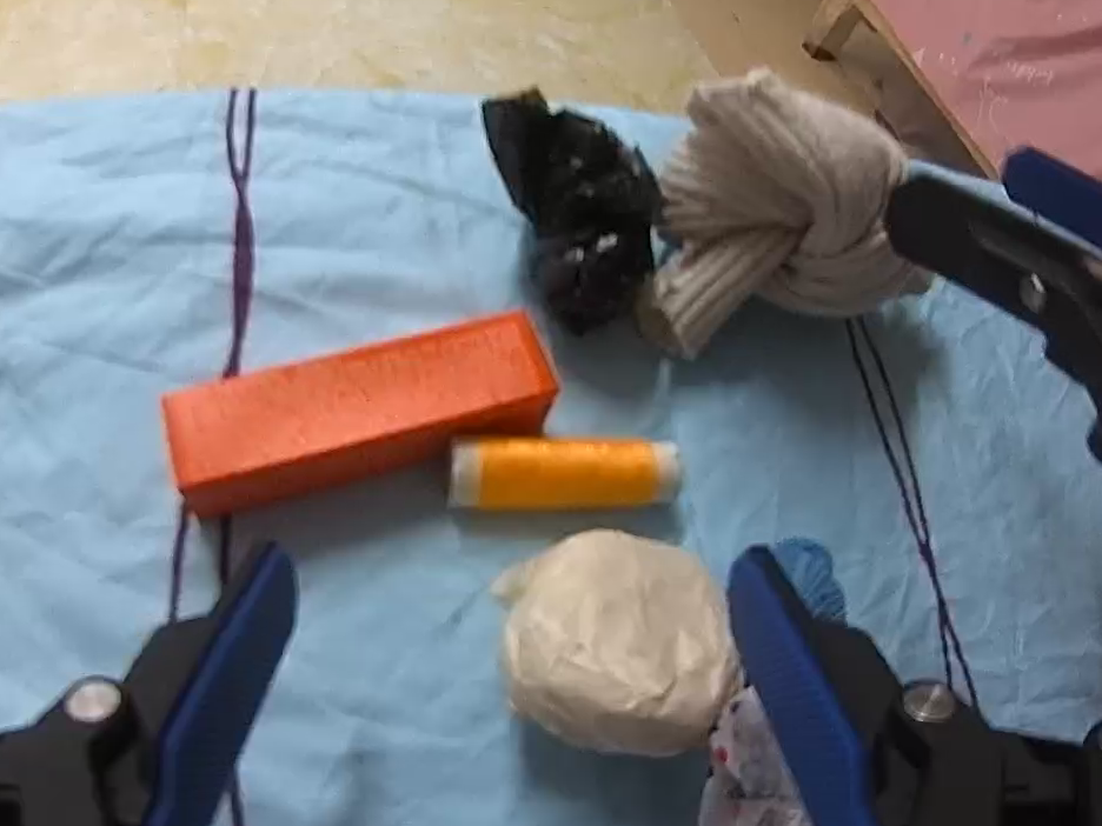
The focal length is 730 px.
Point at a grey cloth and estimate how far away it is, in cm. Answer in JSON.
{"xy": [777, 182], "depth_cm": 17.5}
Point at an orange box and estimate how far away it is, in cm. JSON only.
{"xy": [279, 432], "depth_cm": 15.1}
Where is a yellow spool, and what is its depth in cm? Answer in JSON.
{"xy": [502, 470], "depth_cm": 16.6}
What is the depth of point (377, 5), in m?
1.440
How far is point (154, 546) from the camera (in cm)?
15.5
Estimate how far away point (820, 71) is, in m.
1.676
